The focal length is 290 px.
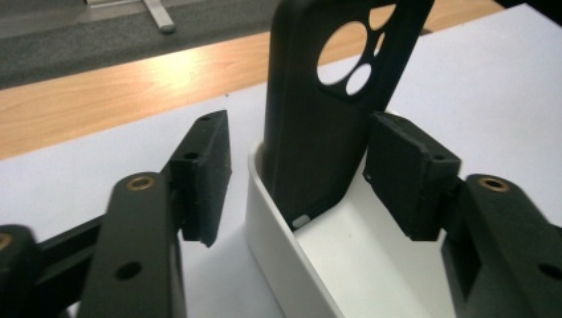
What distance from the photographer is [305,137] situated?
0.144 m

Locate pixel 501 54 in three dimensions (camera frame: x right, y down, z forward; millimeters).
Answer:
(321, -152, 416)

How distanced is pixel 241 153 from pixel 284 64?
150mm

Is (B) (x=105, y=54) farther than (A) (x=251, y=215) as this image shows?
Yes

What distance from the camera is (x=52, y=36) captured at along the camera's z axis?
126.3 cm

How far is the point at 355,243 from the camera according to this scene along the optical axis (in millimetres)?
219

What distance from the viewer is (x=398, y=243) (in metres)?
0.200

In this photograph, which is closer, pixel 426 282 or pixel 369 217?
pixel 426 282

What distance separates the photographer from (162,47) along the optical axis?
133.7 centimetres

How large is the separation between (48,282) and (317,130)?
4.57 inches

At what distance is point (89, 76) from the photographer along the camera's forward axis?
0.972 feet

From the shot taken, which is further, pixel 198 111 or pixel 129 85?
pixel 129 85

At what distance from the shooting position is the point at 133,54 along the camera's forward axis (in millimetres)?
1285

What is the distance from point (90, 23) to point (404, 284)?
168.6cm

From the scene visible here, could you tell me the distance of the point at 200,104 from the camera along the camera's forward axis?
0.272 meters

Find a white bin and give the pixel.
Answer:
[318,264]

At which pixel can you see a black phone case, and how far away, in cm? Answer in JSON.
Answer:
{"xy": [330, 125], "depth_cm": 15.1}

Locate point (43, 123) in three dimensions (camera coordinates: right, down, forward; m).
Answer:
(-0.215, -0.032, 0.258)

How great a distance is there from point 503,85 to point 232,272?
1.340ft
